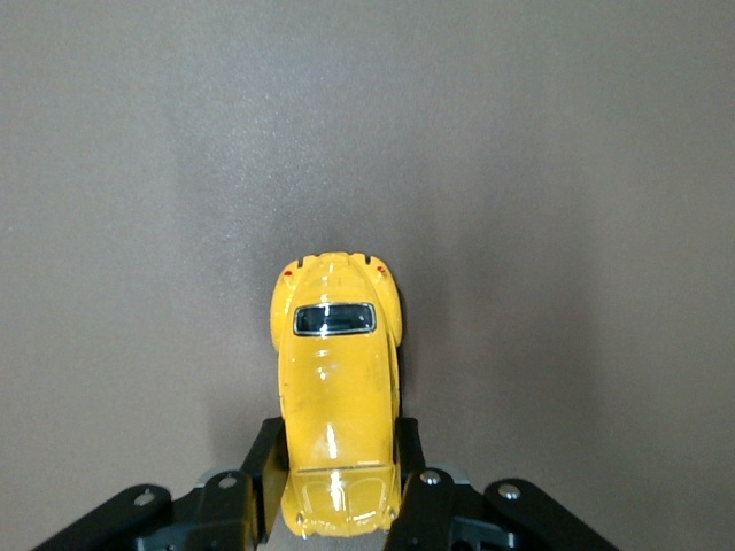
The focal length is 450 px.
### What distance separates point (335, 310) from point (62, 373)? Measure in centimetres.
Approx. 11.7 cm.

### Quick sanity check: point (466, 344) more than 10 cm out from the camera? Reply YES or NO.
YES.

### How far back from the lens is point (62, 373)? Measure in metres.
Approx. 0.175 m.

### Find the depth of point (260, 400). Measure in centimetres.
Approx. 17.8 cm.

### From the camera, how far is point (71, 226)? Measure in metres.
Approx. 0.171 m.

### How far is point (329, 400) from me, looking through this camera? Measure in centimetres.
Approx. 14.6 cm.

